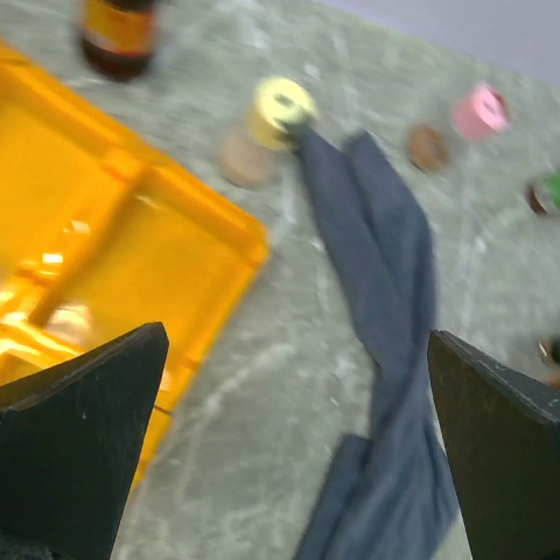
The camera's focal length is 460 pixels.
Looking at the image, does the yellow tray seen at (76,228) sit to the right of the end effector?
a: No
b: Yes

a

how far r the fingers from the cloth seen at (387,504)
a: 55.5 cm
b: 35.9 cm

b

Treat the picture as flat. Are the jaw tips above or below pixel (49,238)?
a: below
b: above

a

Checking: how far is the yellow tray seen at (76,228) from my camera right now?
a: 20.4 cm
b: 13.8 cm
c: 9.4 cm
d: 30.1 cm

d

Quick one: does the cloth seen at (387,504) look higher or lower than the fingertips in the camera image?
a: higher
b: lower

b

